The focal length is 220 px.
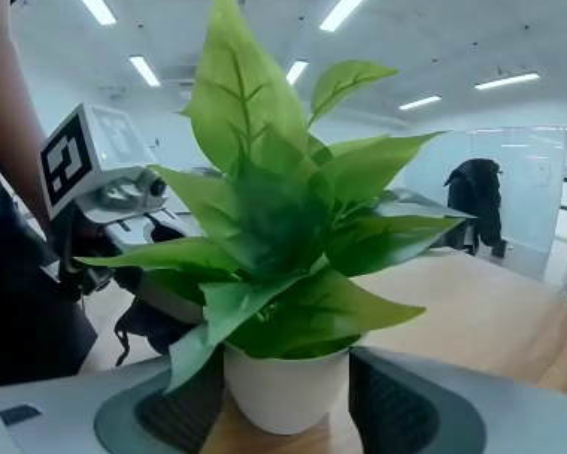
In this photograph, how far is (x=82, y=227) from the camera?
0.130 metres

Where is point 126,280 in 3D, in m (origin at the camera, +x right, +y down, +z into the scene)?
(-0.115, 0.038, 0.141)

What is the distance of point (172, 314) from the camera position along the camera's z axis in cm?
14.9

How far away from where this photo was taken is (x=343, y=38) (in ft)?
10.460

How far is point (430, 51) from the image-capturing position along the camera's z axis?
10.193ft

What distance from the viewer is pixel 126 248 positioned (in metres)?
0.139

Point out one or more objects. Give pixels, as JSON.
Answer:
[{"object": "white pot", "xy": [282, 390]}]

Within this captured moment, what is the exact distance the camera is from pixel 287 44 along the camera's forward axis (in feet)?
11.308

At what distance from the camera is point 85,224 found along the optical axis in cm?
13.0

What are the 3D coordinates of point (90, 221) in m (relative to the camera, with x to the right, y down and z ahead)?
(-0.137, -0.005, 0.130)

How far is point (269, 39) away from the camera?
10.869 feet
